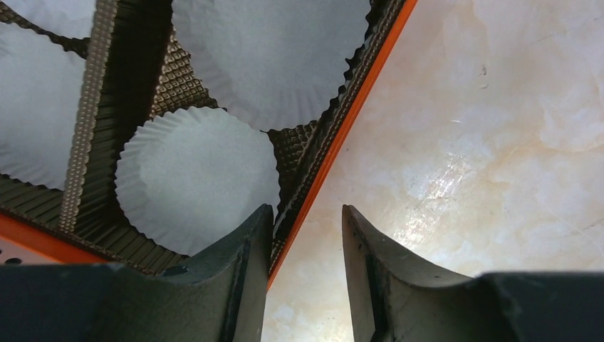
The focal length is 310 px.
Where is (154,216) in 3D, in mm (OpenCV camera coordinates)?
(-92, 28, 184)

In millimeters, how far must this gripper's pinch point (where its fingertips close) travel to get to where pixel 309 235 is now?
52

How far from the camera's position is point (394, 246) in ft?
0.32

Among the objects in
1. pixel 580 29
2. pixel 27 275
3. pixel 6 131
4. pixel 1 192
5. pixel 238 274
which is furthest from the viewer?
pixel 6 131

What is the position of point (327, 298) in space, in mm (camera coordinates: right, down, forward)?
(14, 88, 211)

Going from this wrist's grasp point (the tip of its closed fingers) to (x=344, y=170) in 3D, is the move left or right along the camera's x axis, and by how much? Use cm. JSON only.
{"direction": "right", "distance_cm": 2.2}

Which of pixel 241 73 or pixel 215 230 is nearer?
pixel 241 73

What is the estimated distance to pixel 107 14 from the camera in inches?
4.83

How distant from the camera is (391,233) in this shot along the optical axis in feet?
0.62

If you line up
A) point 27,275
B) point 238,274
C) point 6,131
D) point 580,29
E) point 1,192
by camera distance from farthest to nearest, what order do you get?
1. point 6,131
2. point 1,192
3. point 580,29
4. point 238,274
5. point 27,275

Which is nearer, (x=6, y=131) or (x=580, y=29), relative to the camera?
(x=580, y=29)

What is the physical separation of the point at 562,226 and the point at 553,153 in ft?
0.15

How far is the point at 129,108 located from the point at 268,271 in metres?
0.11

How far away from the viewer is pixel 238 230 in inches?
4.23

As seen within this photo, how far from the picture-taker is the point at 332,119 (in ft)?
0.51

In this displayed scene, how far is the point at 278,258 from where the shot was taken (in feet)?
0.51

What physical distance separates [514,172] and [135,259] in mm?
210

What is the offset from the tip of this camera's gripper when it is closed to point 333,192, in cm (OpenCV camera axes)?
(1.6, -0.7, 3.5)

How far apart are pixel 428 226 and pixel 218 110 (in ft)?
0.46

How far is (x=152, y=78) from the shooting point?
0.527 ft

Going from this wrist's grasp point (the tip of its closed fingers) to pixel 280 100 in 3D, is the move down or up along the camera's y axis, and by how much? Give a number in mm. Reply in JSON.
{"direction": "up", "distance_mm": 57}

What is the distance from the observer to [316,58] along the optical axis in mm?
160

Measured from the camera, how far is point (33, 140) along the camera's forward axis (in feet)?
0.62

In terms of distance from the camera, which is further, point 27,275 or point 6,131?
point 6,131

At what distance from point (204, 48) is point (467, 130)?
144 mm

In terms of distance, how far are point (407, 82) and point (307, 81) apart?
52 millimetres

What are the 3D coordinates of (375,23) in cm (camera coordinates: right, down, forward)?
(3.3, -7.1, 14.8)
